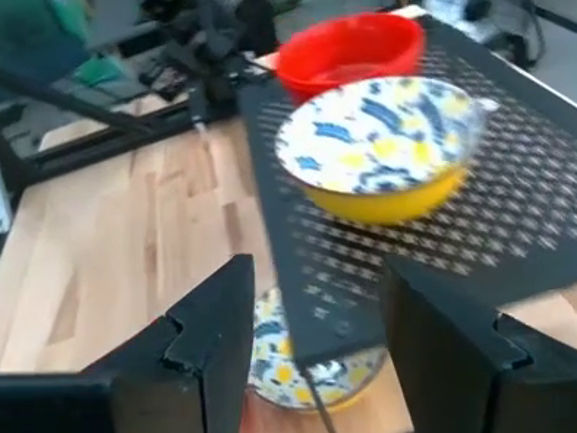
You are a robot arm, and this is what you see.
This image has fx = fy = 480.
If the fingers spread to 69 millimetres, is the floral mini bowl at (377,141) narrow enough for them?
Answer:
no
With the red bowl at (360,46) as the fixed target, is the floral mini bowl at (377,141) moved down or up in the image?
Answer:
up
